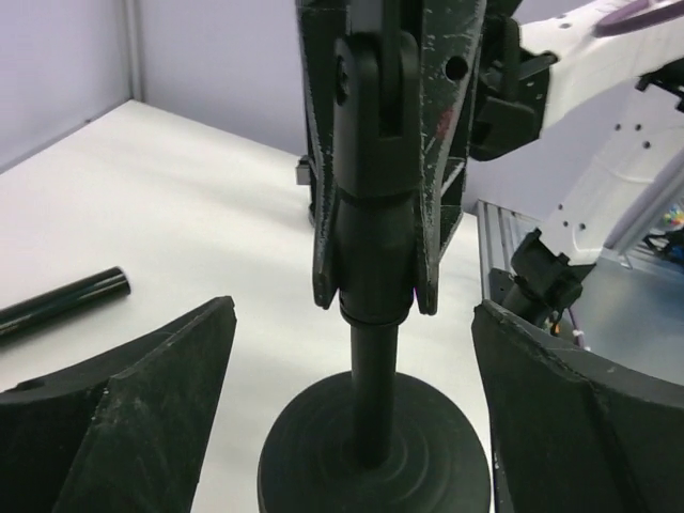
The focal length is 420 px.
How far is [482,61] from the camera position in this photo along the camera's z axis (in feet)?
0.805

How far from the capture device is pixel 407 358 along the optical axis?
514 mm

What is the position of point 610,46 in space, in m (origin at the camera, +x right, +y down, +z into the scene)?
(0.180, -0.144, 0.282)

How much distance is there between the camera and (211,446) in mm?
383

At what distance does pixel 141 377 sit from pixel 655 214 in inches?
36.30

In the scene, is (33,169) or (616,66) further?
(33,169)

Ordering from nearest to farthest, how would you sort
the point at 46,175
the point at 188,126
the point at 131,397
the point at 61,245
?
the point at 131,397 < the point at 61,245 < the point at 46,175 < the point at 188,126

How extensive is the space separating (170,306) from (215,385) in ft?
1.269

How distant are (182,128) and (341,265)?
29.59 inches

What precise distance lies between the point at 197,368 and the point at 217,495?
0.996ft

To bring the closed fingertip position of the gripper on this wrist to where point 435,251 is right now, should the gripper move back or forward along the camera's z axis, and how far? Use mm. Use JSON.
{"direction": "back", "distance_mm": 18}

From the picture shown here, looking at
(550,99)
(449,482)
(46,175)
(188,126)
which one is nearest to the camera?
(449,482)

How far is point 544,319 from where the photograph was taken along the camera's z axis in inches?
22.08

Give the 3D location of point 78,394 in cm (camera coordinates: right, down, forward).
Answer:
(-4.4, 2.3, 6.8)

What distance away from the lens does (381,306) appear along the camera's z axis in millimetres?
126

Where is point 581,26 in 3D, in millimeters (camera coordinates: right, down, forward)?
(162, -160, 285)

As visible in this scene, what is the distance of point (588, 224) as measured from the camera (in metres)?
0.460

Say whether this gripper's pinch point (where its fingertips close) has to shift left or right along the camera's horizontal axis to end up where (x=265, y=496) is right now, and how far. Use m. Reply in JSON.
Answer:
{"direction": "left", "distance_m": 0.035}

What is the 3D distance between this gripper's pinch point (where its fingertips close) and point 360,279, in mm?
31

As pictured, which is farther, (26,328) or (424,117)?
(26,328)

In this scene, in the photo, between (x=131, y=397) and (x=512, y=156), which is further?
(x=512, y=156)

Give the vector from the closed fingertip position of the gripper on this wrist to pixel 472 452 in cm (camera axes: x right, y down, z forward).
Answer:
(5.8, 7.3, 4.5)

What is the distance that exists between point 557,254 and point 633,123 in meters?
0.159

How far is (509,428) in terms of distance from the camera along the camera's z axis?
11.3cm

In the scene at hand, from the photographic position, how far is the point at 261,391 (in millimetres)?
434

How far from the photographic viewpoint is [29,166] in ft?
1.949

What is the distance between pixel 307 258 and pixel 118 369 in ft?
1.696
